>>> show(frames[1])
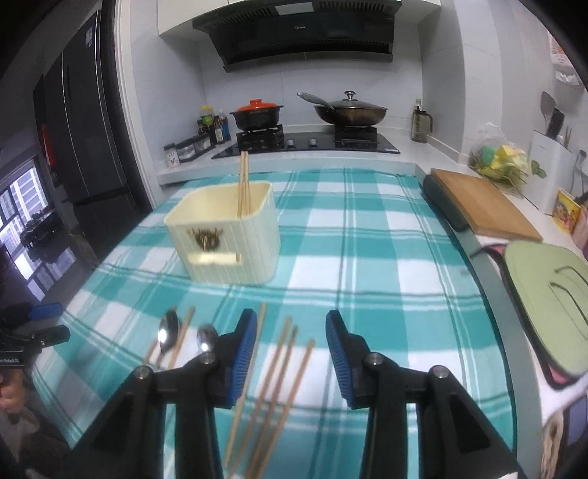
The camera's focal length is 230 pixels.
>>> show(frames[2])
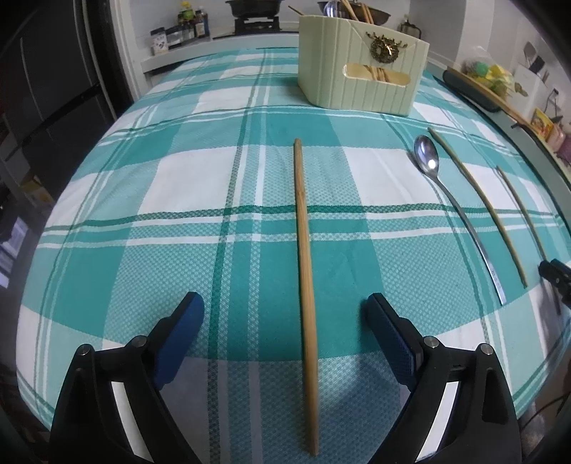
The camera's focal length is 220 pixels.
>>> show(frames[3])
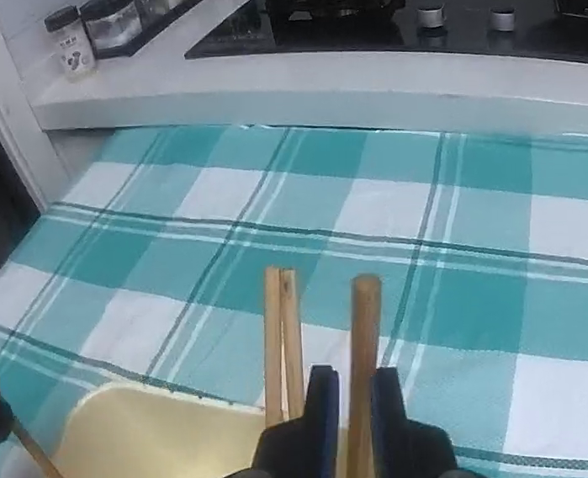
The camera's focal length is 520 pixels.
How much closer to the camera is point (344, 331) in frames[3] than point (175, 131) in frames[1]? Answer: 0.506 m
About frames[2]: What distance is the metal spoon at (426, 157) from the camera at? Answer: Around 0.169 m
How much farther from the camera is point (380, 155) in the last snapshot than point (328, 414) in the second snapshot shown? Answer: 0.432 m
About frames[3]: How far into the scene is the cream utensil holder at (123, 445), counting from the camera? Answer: Around 0.233 m
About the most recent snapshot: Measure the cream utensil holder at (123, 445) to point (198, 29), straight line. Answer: Around 0.692 m
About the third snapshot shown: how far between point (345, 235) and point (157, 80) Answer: Around 0.365 m
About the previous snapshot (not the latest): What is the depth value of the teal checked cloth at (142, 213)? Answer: Around 0.149 m
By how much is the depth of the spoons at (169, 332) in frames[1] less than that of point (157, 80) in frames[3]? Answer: 0.370 m
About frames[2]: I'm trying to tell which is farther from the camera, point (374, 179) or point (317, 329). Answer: Point (374, 179)
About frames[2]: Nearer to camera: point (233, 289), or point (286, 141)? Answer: Point (233, 289)
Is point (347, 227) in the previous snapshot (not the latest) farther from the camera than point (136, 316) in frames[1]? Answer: No
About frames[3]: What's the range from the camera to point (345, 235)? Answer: Around 0.445 m
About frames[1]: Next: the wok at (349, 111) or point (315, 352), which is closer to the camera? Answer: Point (315, 352)
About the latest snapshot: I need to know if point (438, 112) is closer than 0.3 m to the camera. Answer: No
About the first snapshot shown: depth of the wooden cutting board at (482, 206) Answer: Around 0.336 m
